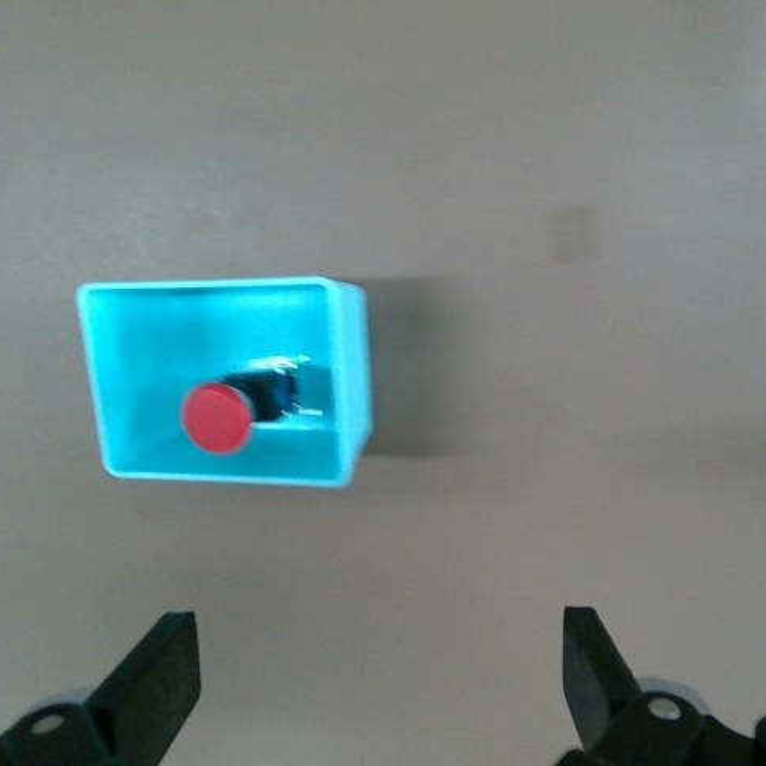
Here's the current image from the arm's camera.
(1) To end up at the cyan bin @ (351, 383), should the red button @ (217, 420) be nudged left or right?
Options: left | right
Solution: right
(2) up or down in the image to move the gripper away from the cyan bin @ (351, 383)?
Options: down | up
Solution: down
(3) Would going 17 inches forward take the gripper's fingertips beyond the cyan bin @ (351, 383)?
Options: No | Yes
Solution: Yes
